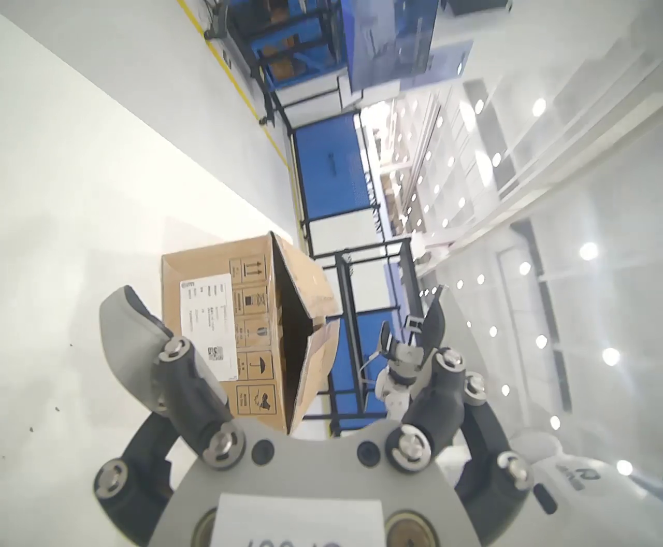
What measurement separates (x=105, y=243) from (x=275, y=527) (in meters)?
0.325

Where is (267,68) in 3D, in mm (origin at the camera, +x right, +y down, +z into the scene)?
(-587, -2470, 2810)

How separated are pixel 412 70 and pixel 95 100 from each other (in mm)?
3310

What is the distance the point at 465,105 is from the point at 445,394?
17.920ft

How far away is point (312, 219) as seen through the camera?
3.538 m

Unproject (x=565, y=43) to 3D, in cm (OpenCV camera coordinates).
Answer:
(311.7, -293.4, 263.1)

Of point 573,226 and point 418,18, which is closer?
point 418,18

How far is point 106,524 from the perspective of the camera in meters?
0.200

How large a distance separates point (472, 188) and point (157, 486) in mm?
5429

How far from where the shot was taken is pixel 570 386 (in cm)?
373.1

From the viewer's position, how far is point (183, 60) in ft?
4.849

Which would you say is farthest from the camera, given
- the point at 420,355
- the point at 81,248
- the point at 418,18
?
the point at 418,18

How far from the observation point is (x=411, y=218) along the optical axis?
18.264 feet

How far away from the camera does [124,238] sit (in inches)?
11.27

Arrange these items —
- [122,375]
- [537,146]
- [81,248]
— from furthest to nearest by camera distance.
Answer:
[537,146]
[81,248]
[122,375]

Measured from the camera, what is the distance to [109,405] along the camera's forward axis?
234 millimetres

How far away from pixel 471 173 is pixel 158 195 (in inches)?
206.54

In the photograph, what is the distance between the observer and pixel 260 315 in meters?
0.291

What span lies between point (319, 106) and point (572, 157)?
3.609m

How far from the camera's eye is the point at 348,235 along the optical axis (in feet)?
11.029

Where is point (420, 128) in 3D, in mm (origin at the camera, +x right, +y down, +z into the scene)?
(1990, -2860, 4628)

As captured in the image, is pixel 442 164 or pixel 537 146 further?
pixel 442 164

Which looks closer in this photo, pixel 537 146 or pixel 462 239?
pixel 537 146
